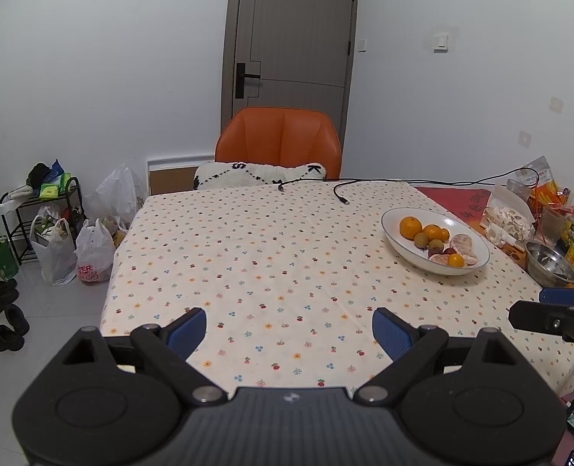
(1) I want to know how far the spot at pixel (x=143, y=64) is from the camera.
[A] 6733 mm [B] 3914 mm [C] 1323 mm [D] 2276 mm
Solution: [C] 1323 mm
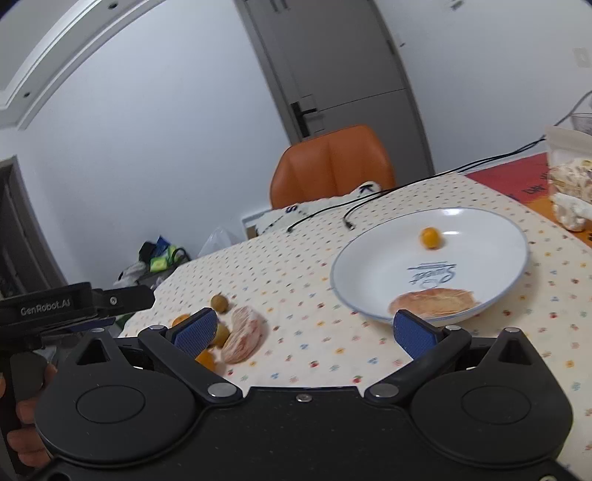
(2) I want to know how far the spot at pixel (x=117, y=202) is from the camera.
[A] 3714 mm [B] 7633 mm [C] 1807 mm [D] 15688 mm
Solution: [C] 1807 mm
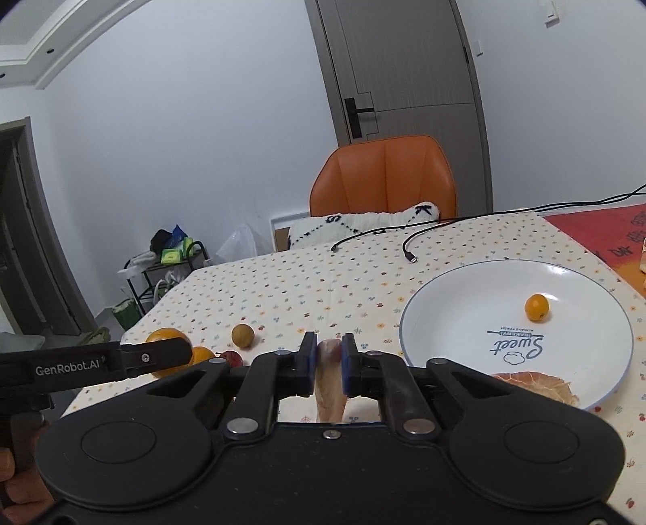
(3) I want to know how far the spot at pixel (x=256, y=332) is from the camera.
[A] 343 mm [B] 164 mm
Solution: [A] 343 mm
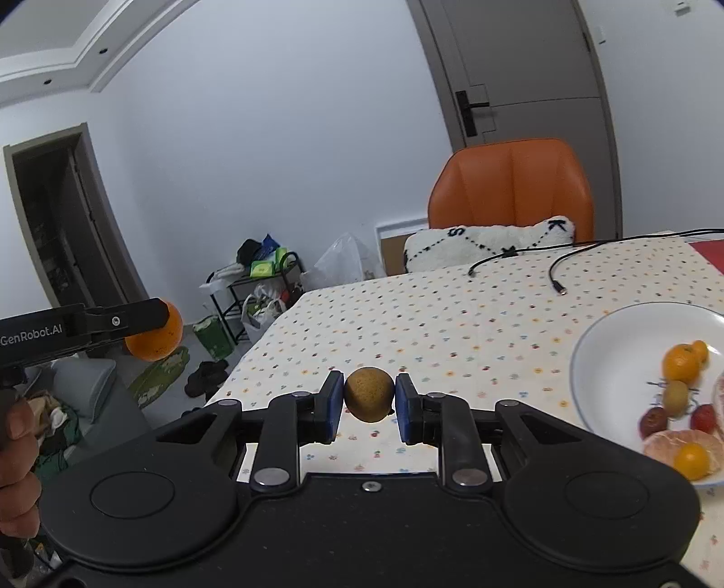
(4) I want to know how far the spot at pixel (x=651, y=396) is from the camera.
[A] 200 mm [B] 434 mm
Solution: [A] 200 mm
